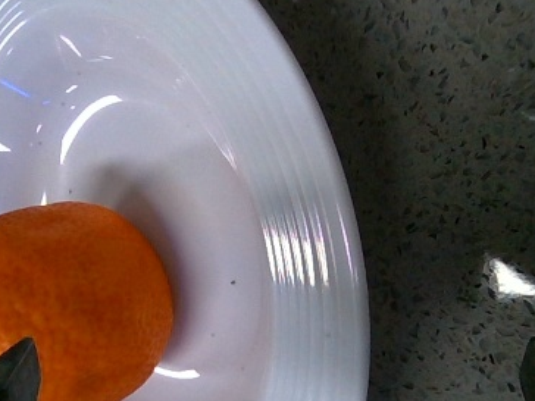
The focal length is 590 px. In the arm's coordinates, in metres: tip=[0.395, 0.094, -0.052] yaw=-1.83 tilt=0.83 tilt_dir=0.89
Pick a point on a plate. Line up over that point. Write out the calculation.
Plate: pixel (315, 231)
Spot straight below the gripper: (362, 308)
Error right in the image ≈ -0.013 m
Error up in the image ≈ 0.014 m
Image right, in the arm's axes = (cos(yaw), sin(yaw)) = (cos(-1.83), sin(-1.83)) = (-0.256, -0.967)
Image up, in the arm's axes = (-sin(yaw), cos(yaw)) = (0.967, -0.256)
Move = error right * image right + error up * image up = -0.013 * (-0.256, -0.967) + 0.014 * (0.967, -0.256) = (0.017, 0.009) m
Goal = tip + move = (0.395, 0.094) + (0.017, 0.009) = (0.412, 0.103) m
Distance to move = sqrt(0.017^2 + 0.009^2) = 0.019 m
Lined up before moving (within 0.02 m)? 0.019 < 0.02, so yes
